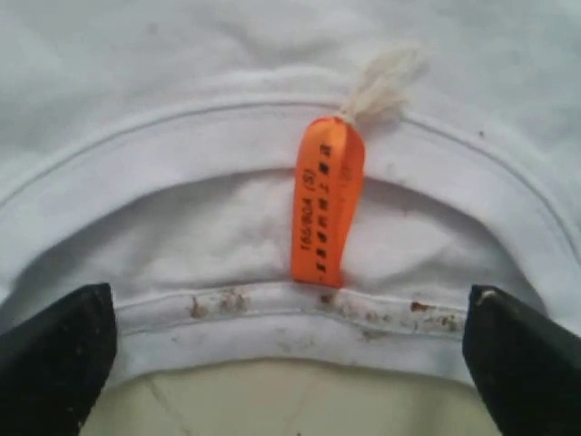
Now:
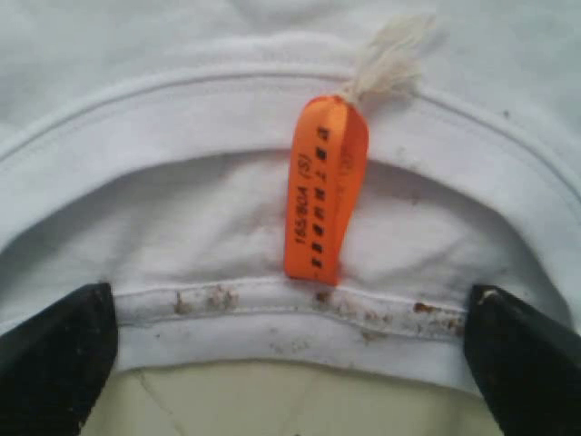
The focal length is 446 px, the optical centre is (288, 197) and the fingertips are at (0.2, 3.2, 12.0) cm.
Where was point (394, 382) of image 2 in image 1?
[388, 376]
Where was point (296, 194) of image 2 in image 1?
[301, 205]
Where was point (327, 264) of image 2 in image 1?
[330, 268]
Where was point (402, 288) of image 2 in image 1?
[399, 290]
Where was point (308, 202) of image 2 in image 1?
[312, 211]
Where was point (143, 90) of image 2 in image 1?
[161, 119]
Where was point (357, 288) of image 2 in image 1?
[359, 291]
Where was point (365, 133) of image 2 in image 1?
[362, 150]
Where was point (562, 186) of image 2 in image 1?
[532, 195]
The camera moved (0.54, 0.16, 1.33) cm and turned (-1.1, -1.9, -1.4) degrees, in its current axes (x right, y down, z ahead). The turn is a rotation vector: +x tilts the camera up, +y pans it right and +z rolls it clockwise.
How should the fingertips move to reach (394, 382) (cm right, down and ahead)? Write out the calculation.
Same point in image 1: (388, 376)
Lens distortion: small
Corrected for the turn = (388, 376) rotated by (1.1, 1.9, 1.4) degrees = (399, 370)
Disparity in y = 370 - 382 = -12 px
Pixels from centre = 370 - 197 = 173 px
Depth = (focal length · move down - pixels from centre · move ahead) / disparity = (446 · 0.16 - 173 · 1.33) / (-12) = (71.36 - 230.09) / (-12) = -158.73 / (-12) = 13.2 cm
Right of the camera = (x - centre x) · depth / focal length = (394 - 288) · 13.2 / 446 = 3.1 cm
Down from the camera = (y - centre y) · depth / focal length = (382 - 197) · 13.2 / 446 = 5.5 cm
From the fingertips = (right, down, depth) - fingertips = (3.1, 5.5, 13.2) - (0.2, 3.2, 12.0) = (2.9, 2.3, 1.2) cm
Between the fingers? no
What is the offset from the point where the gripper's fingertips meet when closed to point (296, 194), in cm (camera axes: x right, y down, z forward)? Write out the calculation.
Same point in image 1: (301, 205)
Lens distortion: small
Corrected for the turn = (301, 205) rotated by (1.1, 1.9, 1.4) degrees = (316, 197)
Disparity in x = 316 - 296 = 20 px
Pixels from centre = 316 - 288 = 28 px
Depth = (focal length · move right - pixels from centre · move ahead) / disparity = (446 · 0.54 - 28 · 1.33) / 20 = (240.84 - 37.24) / 20 = 203.6 / 20 = 10.2 cm
Right of the camera = (x - centre x) · depth / focal length = (296 - 288) · 10.2 / 446 = 0.2 cm
Down from the camera = (y - centre y) · depth / focal length = (194 - 197) · 10.2 / 446 = -0.1 cm
From the fingertips = (right, down, depth) - fingertips = (0.2, -0.1, 10.2) - (0.2, 3.2, 12.0) = (0.0, -3.3, -1.8) cm
Between the fingers? no
